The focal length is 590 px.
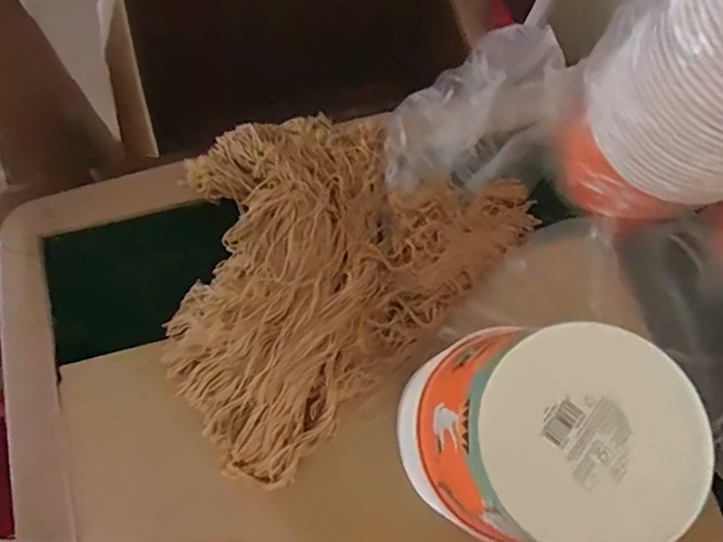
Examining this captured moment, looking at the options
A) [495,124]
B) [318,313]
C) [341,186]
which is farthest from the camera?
[495,124]

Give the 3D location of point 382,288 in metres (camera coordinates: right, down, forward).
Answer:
(0.020, 0.017, 0.569)

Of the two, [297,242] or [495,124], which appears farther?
[495,124]

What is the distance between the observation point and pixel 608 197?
22.83 inches

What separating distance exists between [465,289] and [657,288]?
0.185 meters

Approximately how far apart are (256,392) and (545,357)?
0.297 meters

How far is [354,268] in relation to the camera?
1.824ft

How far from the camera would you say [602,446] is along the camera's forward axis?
343 mm

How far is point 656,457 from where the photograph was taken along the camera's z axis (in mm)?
338

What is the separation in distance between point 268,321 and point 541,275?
275 mm

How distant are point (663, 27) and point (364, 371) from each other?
0.372 m

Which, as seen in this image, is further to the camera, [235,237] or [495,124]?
[495,124]

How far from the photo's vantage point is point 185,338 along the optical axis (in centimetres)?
57.4

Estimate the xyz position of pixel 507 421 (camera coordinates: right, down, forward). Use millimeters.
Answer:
(83, 86, 340)

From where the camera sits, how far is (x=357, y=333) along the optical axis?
1.877ft

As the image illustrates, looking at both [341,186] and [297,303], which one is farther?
[341,186]

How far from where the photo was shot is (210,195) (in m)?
0.622

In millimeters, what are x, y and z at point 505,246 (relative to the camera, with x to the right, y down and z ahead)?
(149, -25, 620)

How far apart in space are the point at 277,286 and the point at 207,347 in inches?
3.78

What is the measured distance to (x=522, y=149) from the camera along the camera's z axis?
0.642 meters

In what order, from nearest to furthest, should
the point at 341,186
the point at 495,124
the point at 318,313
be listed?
the point at 318,313 → the point at 341,186 → the point at 495,124

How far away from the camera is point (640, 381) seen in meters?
0.345

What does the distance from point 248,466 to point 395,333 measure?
0.192 metres
